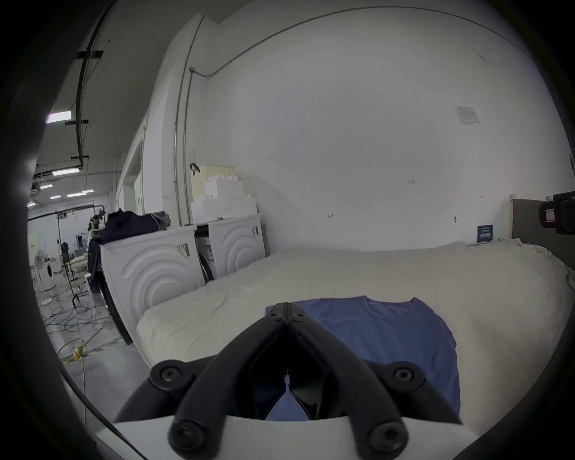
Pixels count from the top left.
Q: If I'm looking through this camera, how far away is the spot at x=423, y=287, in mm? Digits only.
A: 484
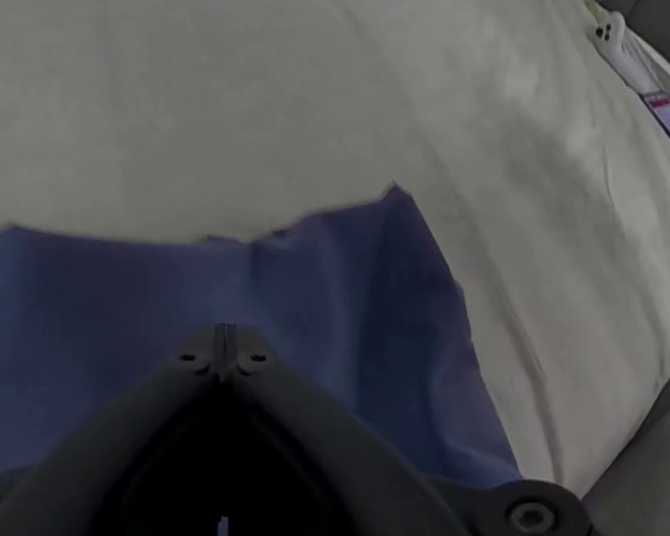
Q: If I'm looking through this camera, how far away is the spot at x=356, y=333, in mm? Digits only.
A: 209
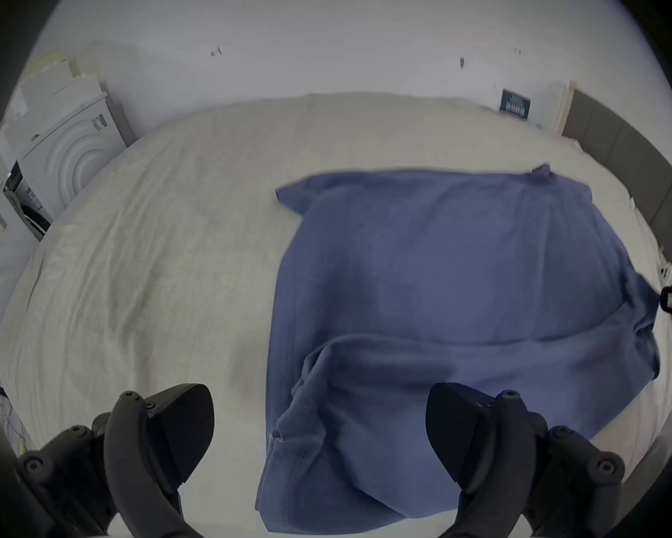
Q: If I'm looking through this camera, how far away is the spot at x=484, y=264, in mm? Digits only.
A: 197
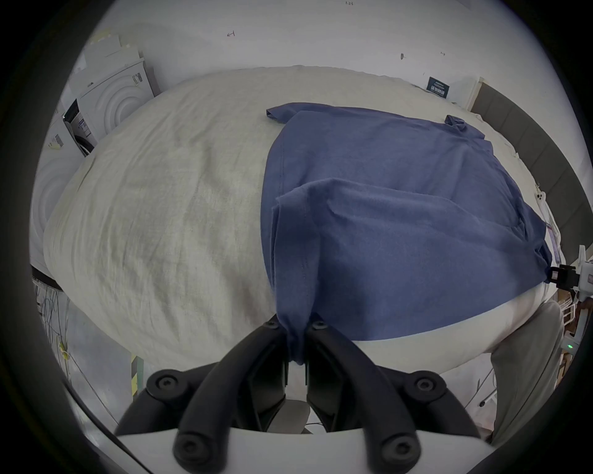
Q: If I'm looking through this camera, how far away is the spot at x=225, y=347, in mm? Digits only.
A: 101
